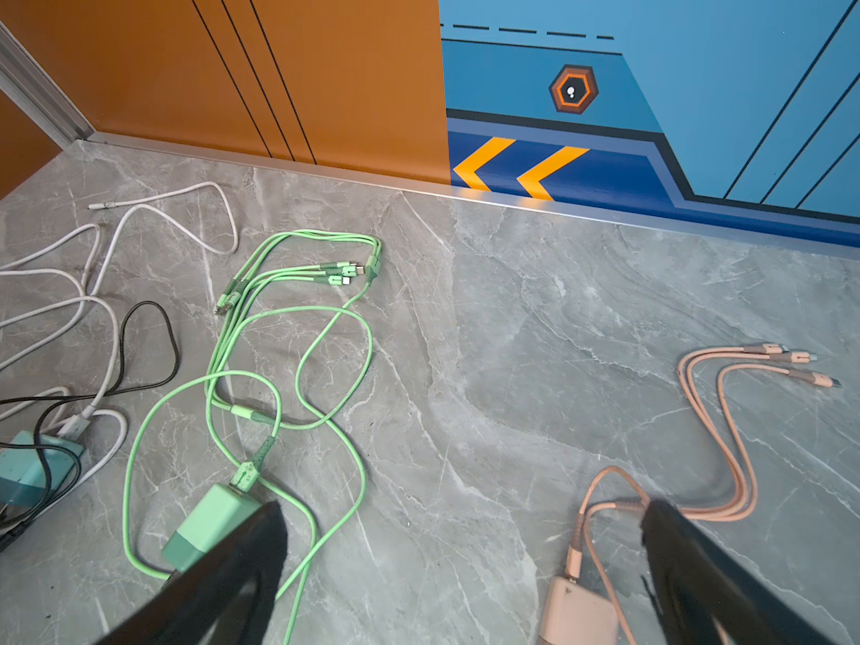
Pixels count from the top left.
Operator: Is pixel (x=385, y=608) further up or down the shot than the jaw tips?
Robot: down
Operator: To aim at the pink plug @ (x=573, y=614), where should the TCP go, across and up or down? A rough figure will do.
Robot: right by 6 cm, down by 16 cm
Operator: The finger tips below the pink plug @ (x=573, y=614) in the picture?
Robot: no
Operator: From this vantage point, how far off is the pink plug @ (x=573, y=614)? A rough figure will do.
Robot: 22 cm
